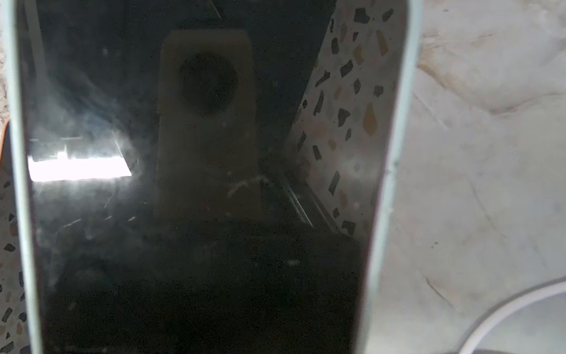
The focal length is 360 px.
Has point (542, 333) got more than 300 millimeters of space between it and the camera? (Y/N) N
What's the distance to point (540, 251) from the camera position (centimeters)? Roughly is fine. 21 centimeters
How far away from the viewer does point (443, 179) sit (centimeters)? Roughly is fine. 21 centimeters
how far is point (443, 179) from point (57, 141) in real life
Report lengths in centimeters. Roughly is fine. 19 centimeters
